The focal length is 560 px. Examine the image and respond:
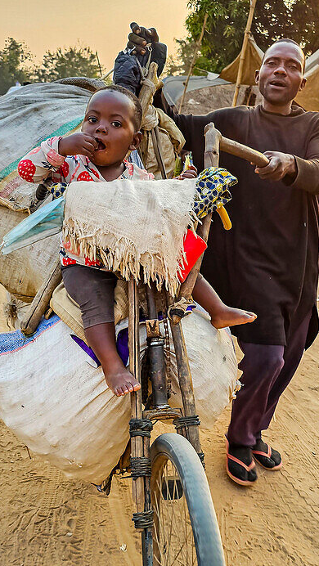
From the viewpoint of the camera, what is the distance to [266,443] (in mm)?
3079

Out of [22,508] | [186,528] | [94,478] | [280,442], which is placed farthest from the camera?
[280,442]

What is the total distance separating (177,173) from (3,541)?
185 centimetres

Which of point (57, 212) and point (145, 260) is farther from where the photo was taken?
point (57, 212)

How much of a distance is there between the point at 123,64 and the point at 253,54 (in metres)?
11.9

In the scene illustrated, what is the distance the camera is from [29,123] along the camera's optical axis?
3033mm

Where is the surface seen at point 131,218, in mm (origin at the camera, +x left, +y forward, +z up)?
(81, 1660, 183)

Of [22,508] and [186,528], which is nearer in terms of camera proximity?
[186,528]

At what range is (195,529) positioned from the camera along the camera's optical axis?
1.38m

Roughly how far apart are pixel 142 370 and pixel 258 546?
110cm

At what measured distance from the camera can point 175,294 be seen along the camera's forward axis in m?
1.82

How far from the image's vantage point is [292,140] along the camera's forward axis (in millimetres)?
2726

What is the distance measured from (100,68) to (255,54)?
11128mm

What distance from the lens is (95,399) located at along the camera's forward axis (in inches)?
72.3

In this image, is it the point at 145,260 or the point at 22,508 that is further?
the point at 22,508

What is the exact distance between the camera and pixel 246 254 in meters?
2.72

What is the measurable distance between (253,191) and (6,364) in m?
1.41

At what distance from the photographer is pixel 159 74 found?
252cm

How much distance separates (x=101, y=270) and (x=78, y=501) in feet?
4.54

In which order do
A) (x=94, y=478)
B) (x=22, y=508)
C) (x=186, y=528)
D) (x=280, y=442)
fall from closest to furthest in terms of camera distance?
1. (x=186, y=528)
2. (x=94, y=478)
3. (x=22, y=508)
4. (x=280, y=442)

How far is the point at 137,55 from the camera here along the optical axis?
2.34m

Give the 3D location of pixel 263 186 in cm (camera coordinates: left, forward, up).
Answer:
(-49, 270, 45)

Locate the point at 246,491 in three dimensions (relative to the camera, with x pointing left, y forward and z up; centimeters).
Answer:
(-44, 276, -107)
